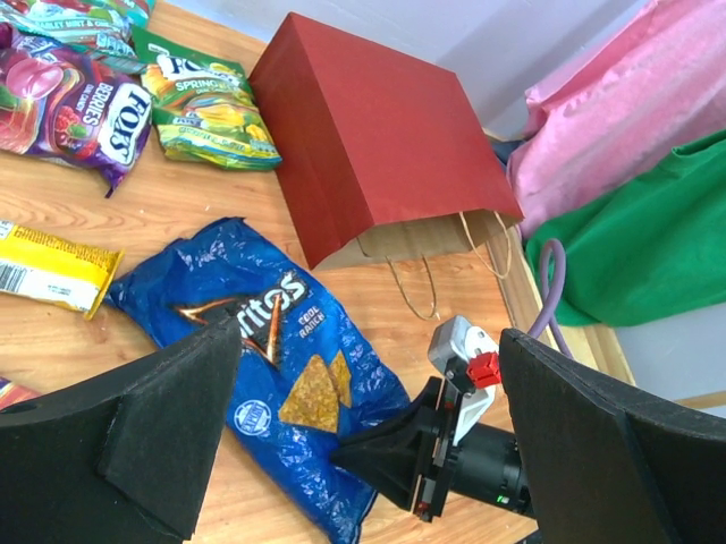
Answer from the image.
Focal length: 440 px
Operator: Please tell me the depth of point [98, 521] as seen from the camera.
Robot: around 7.6 centimetres
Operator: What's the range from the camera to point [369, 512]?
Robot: around 42.4 centimetres
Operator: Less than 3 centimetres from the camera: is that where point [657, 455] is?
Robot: nope
